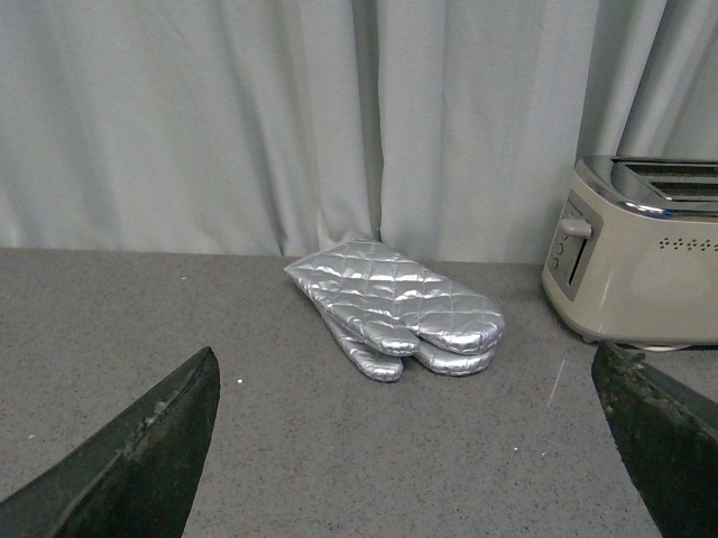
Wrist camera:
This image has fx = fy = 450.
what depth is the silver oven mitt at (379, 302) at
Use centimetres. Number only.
54.1
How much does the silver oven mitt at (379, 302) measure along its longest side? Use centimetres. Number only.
27.8
